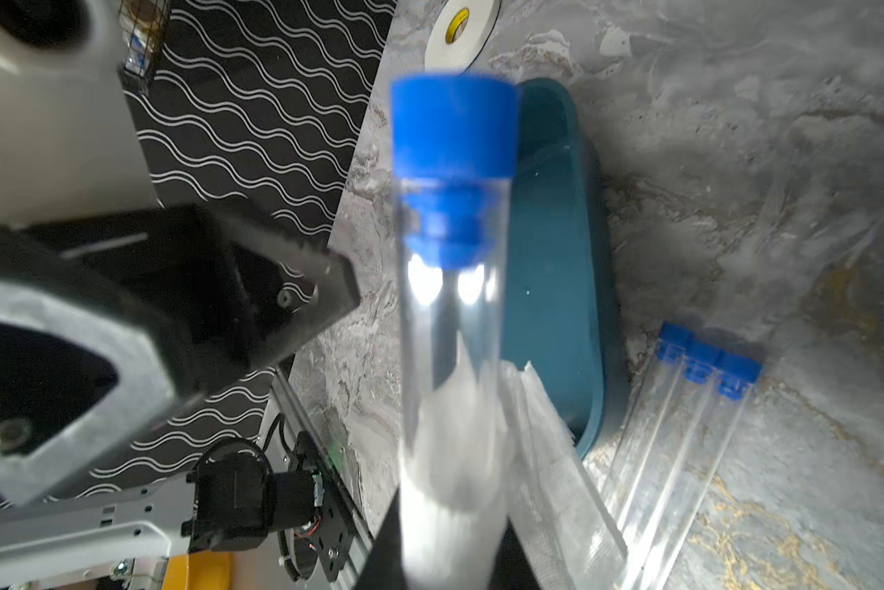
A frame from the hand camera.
left/right shift for the blue cap at (x=740, y=369) (m; positive means right) = 0.141
fingers to the blue cap at (x=740, y=369) forward along the gripper's pointing direction (m) = 0.078
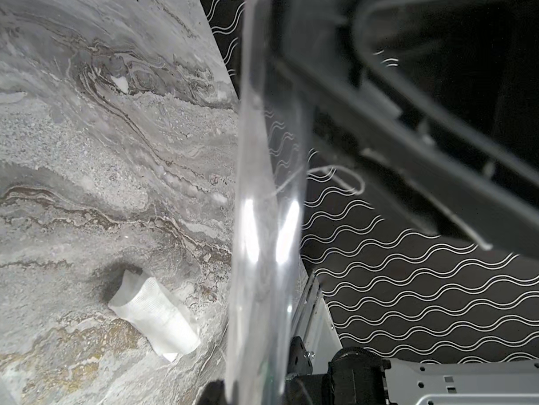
left/right shift for the white tissue (m; positive means right) = -0.096
fingers to the white tissue forward along the gripper's pointing direction (m) = 0.139
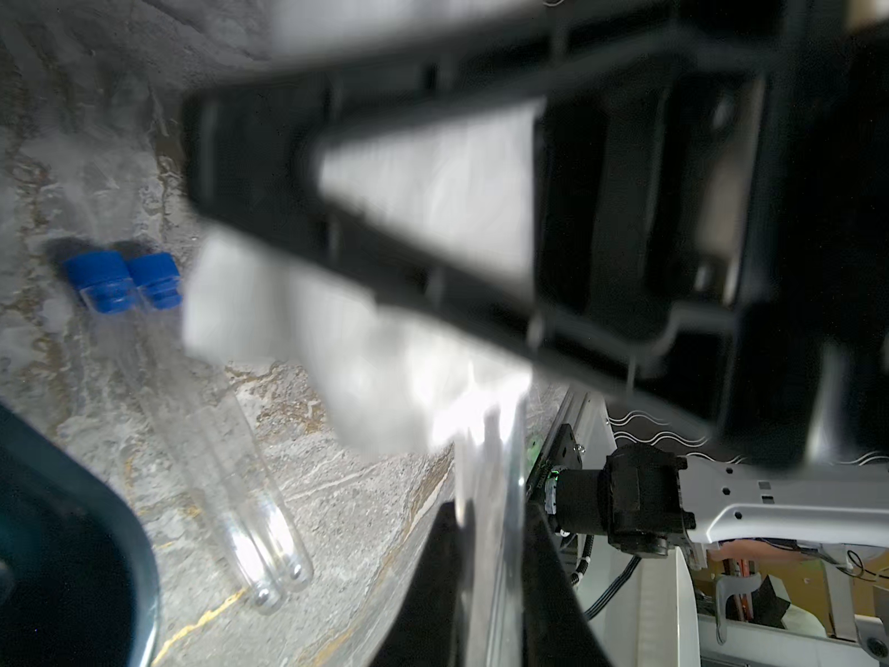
left/right shift for the blue cap at (x=153, y=269) (m; positive means right) = -0.139
fingers to the blue cap at (x=153, y=269) forward along the gripper's pointing direction (m) = 0.081
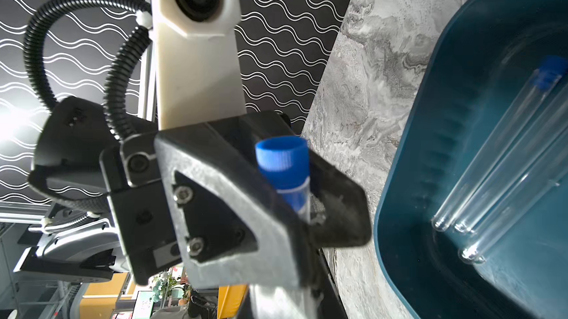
left/right shift for the dark teal plastic tray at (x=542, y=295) (m; use signs: + is right) = 0.172
fingers to the test tube at (x=553, y=68) forward along the gripper's pointing direction (m) = 0.105
